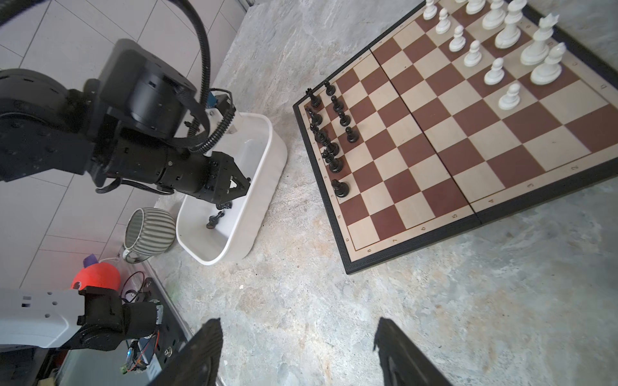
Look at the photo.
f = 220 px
Question: If a marble started at the board located at column 449, row 162 and rolled straight toward the left edge of the photo, would it cross the photo's centre line?
Answer: Yes.

Question: If someone looks at a mirrored copy of this photo, which side, right or left, should they search for the board located at column 449, row 162?
Answer: Left.

